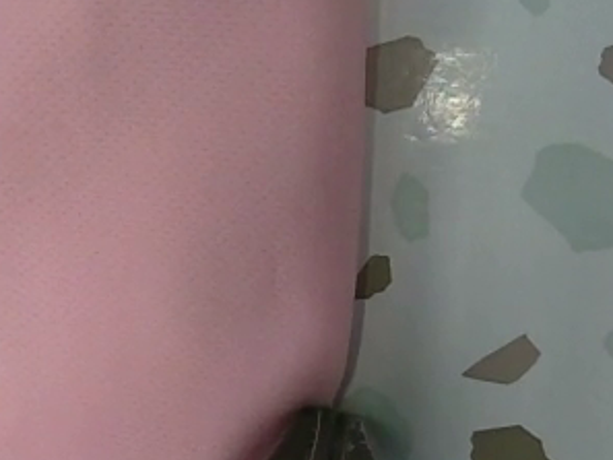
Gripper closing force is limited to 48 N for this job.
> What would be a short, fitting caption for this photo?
Pink cloth on a terrazzo-patterned surface
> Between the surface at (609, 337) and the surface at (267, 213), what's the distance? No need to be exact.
6 centimetres
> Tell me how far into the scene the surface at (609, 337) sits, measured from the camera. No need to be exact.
13 centimetres
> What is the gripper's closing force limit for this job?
48 N
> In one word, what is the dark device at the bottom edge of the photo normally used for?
gripping
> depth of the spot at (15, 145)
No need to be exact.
15 centimetres
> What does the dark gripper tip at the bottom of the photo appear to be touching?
pink fabric
